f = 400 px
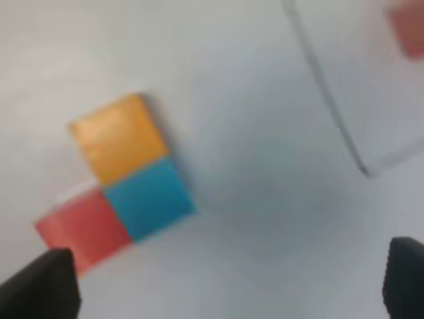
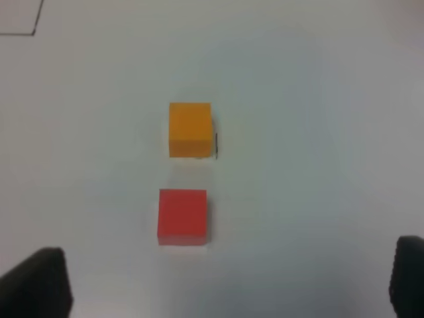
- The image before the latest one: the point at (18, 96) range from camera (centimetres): 23.8
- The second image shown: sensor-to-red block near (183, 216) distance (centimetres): 32.9
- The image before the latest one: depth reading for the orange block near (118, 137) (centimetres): 21.9
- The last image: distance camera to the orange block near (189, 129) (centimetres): 36.3
